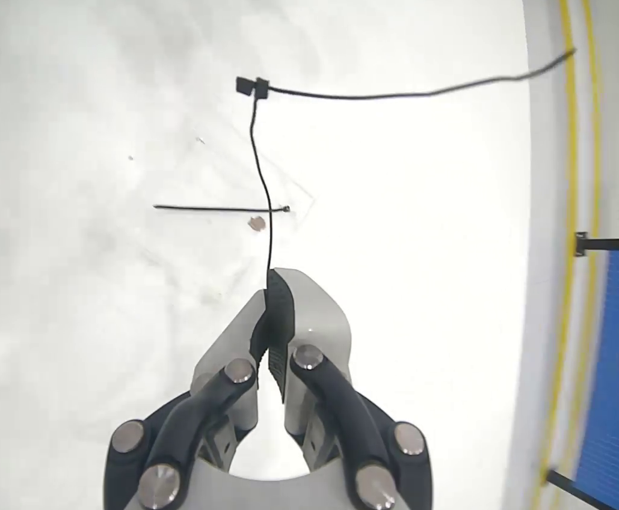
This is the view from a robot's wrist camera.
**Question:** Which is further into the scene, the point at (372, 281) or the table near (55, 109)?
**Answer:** point at (372, 281)

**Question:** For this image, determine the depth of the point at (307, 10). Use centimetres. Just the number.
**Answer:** 24.2

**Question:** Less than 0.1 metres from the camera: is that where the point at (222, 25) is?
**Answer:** no

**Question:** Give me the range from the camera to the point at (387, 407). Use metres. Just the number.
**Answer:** 0.286

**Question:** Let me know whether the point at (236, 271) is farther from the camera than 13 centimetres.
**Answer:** yes

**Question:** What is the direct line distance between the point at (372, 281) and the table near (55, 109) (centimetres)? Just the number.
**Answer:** 27.3

